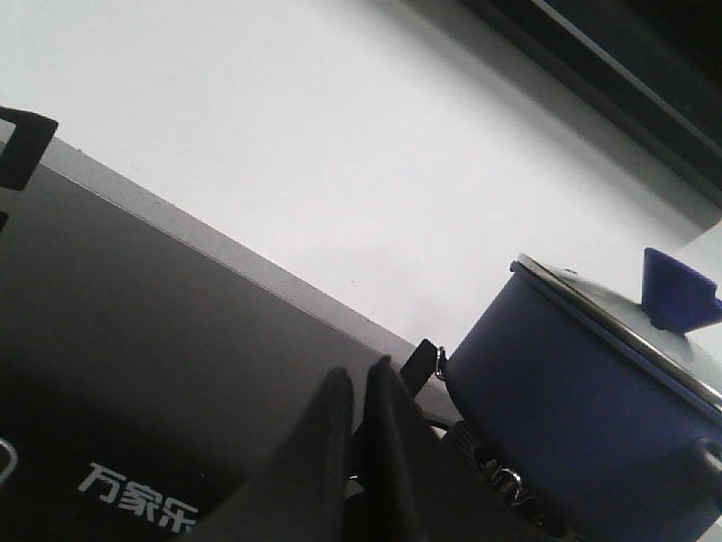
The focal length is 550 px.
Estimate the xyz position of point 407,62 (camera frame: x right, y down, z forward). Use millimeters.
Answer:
(44, -175, 529)

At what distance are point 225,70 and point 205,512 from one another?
39.5 cm

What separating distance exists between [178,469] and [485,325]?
0.575ft

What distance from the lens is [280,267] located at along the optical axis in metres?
0.565

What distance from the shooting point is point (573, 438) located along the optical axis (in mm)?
263

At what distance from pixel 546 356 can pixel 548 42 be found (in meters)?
0.315

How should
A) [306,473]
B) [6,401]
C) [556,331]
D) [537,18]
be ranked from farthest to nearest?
[537,18] → [556,331] → [6,401] → [306,473]

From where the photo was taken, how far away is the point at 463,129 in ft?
1.820

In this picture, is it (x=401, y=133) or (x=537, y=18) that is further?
(x=401, y=133)

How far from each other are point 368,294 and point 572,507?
348 millimetres

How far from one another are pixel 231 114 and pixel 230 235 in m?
0.117

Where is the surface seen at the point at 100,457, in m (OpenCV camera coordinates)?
(-0.099, 0.080, 0.212)

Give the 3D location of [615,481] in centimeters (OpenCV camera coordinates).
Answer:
(11.6, 10.8, 25.6)

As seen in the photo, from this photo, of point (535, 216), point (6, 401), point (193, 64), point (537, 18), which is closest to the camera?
point (6, 401)

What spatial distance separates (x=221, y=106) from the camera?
514 millimetres

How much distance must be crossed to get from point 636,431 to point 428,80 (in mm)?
380

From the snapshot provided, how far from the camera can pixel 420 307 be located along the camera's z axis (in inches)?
23.85

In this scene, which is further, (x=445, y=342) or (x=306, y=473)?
(x=445, y=342)

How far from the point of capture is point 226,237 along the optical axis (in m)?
0.539

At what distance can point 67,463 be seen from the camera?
20.0 cm

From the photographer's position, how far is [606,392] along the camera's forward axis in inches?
10.10

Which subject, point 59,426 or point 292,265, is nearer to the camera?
point 59,426

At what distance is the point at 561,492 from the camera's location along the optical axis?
0.265 meters
